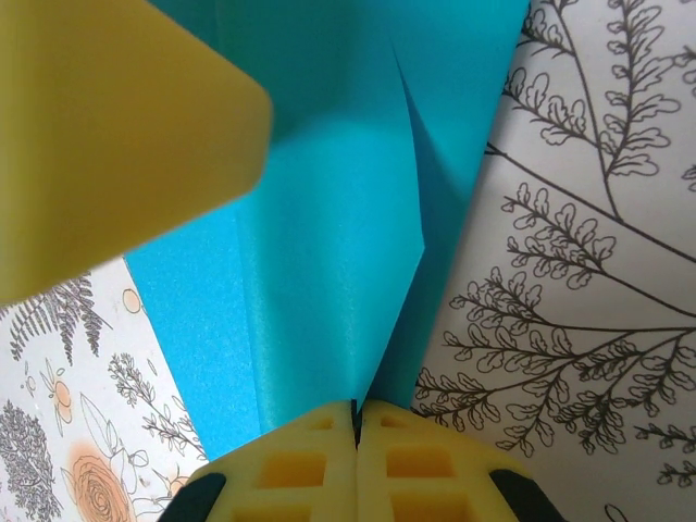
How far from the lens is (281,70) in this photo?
0.087m

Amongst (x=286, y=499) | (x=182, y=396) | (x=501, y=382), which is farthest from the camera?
(x=182, y=396)

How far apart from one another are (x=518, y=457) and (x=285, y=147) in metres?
0.077

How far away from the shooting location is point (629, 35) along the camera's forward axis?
61 millimetres

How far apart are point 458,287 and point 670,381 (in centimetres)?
3.6

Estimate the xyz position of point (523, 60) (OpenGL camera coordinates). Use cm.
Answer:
(2.8, 3.3, -6.8)

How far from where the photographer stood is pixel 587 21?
63mm

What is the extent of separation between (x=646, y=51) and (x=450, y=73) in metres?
0.028

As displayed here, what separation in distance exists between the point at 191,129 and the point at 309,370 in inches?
2.46

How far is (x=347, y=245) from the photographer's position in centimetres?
8.7

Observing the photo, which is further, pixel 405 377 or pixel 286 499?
pixel 405 377

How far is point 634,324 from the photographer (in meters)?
0.067

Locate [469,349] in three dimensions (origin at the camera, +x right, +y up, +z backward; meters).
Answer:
(0.022, -0.017, -0.081)

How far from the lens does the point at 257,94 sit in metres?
0.060

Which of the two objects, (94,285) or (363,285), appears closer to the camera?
(363,285)

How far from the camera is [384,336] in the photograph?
8.6 centimetres

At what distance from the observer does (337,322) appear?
0.301 ft

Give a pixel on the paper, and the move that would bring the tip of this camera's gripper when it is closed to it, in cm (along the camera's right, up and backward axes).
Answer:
(337, 218), offset (-0.4, 4.4, 0.6)
